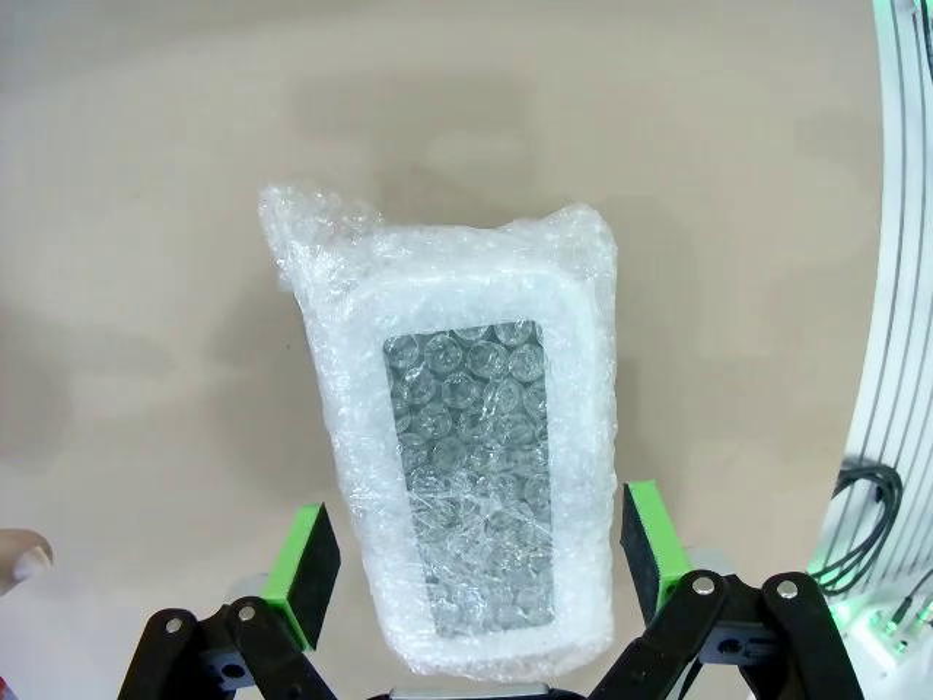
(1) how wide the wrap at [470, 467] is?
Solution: Around 7.9 cm.
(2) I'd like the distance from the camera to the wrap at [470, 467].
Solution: Around 14.2 cm.
